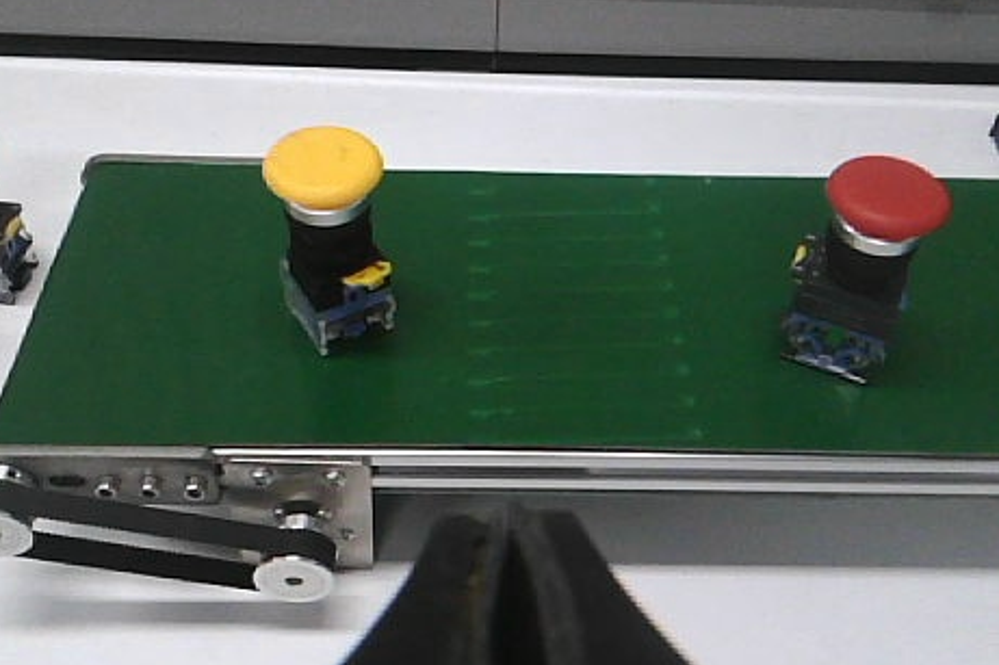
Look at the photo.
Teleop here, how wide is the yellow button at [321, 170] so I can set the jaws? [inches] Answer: Around 1.5 inches.
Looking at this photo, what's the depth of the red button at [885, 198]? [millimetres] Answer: Around 350 millimetres.
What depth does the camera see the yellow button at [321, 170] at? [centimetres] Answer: Around 33.8 centimetres.
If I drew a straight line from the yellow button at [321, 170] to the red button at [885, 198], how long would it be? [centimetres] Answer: Around 18.4 centimetres.
